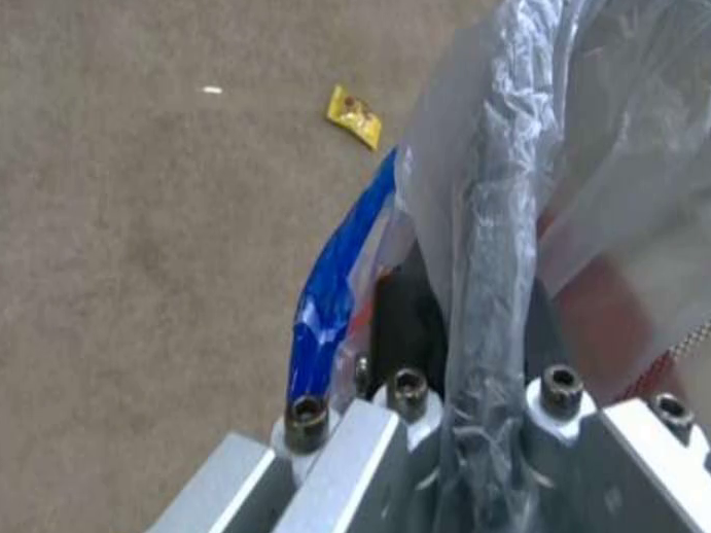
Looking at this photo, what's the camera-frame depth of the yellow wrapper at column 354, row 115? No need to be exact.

74 cm

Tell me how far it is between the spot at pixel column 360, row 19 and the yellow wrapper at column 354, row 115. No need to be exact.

19 cm

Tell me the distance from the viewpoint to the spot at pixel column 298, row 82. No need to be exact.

74 cm

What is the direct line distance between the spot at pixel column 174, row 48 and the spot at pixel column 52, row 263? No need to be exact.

28 cm

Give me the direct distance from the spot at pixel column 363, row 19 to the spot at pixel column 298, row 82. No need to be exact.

20 cm

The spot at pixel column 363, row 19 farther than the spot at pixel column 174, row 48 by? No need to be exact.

18 cm

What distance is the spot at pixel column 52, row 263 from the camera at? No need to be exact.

51 cm

